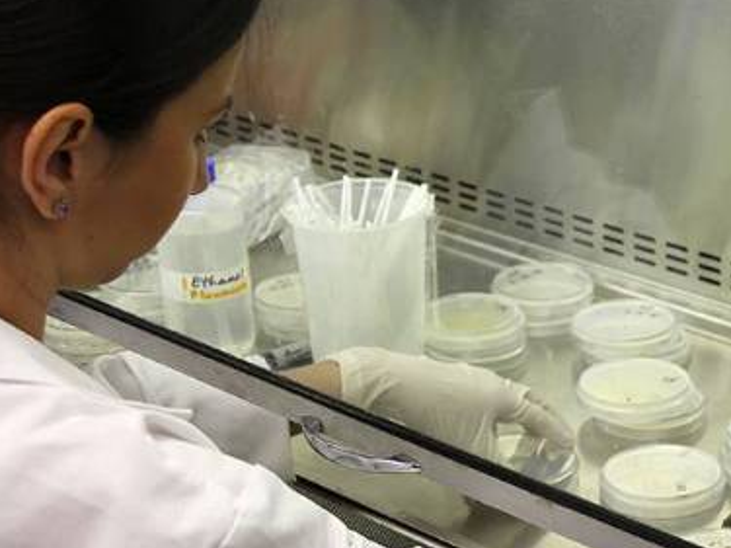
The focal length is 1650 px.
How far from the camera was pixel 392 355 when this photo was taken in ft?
4.91

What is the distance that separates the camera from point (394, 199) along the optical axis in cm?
171

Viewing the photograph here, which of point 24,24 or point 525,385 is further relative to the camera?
point 525,385

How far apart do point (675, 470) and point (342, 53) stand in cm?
87

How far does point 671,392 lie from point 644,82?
0.44 meters

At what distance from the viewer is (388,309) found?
1562 mm

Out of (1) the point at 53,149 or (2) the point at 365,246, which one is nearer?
(1) the point at 53,149

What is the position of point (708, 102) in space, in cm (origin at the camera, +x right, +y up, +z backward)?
(36, 18, -172)

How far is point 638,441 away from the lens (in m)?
1.38

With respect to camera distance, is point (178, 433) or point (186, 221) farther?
point (186, 221)

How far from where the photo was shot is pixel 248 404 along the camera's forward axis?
1619mm

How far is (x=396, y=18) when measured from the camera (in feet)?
6.47

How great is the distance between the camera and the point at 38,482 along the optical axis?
3.67ft

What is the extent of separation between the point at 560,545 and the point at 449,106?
2.02 feet

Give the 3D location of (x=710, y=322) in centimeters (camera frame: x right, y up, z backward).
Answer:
(35, -5, -164)

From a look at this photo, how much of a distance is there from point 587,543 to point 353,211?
500 mm

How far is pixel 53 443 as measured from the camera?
1129 mm

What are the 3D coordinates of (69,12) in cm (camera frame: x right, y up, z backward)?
(-20, 18, -115)

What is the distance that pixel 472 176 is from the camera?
6.29ft

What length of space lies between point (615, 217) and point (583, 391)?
396mm

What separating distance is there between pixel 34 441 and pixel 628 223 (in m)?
0.86

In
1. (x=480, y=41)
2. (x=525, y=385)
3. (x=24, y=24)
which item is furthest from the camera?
(x=480, y=41)

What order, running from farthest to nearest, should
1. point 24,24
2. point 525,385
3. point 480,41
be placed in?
point 480,41 > point 525,385 > point 24,24
